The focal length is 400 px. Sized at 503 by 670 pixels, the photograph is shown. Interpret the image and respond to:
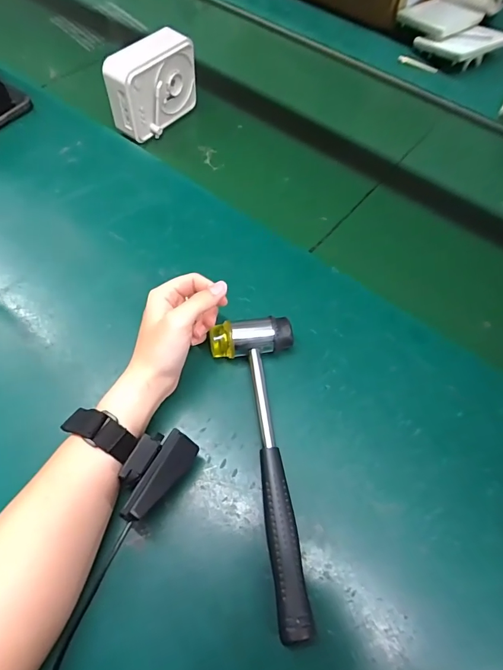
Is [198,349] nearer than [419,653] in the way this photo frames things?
No

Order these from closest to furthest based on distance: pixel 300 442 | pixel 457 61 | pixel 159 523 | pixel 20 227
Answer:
1. pixel 159 523
2. pixel 300 442
3. pixel 20 227
4. pixel 457 61

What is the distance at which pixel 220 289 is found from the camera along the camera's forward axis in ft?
1.103

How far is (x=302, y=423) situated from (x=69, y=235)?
0.331 m

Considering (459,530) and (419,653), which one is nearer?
(419,653)

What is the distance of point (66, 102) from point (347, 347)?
1.787 ft

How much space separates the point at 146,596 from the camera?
0.301 meters

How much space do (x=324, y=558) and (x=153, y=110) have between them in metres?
0.560

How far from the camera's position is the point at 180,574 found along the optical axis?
306mm

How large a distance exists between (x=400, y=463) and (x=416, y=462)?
1.5 centimetres

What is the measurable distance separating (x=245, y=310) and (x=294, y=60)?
0.694 meters

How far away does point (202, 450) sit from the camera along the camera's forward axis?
352 mm

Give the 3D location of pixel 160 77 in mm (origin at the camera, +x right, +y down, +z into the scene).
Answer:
(-117, -332, 513)

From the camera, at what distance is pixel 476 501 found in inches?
13.77

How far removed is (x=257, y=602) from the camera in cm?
29.9

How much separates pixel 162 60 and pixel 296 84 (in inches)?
18.01

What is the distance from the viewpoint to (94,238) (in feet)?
1.483

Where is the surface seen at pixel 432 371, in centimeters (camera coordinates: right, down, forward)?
(17.8, 3.6, 39.3)

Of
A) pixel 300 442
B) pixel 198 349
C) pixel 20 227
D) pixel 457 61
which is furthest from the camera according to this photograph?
pixel 457 61

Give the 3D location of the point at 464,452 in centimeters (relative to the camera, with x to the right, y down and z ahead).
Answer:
(19.7, 10.9, 36.9)

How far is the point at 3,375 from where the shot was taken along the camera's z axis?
388 millimetres

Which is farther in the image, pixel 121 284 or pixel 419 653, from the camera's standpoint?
pixel 121 284

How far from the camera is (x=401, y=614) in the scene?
30.3 cm
